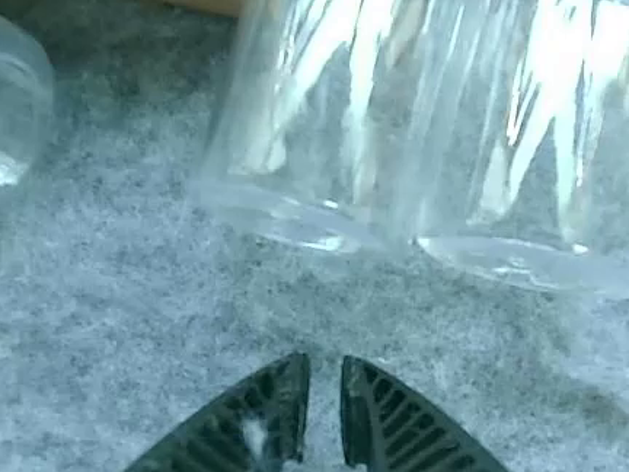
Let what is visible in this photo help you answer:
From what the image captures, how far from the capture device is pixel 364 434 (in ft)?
0.36

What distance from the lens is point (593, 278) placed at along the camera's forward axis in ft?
0.44

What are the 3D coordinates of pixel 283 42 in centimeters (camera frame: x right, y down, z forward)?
(-0.7, -4.3, 15.0)

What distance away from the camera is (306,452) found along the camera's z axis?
13.4 centimetres

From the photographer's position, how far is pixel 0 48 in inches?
4.90

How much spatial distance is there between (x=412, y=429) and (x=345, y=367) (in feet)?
0.08

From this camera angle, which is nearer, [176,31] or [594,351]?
[594,351]

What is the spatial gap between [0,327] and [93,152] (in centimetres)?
4.2

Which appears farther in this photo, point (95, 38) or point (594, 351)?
point (95, 38)

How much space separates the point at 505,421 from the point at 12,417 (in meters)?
0.10

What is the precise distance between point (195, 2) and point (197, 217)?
47mm

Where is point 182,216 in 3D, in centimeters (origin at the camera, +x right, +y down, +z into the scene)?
(-2.8, -0.4, 14.5)

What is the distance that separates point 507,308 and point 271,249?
5.2 centimetres

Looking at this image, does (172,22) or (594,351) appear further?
(172,22)

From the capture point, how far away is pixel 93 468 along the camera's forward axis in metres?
0.14

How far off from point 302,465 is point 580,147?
9.0cm

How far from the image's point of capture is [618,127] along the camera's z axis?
0.459ft

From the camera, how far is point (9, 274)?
0.15m

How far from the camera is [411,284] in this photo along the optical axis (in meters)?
0.14

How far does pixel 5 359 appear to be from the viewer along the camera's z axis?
0.14 meters

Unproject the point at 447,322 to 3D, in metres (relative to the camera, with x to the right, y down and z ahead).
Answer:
(0.028, 0.018, 0.136)
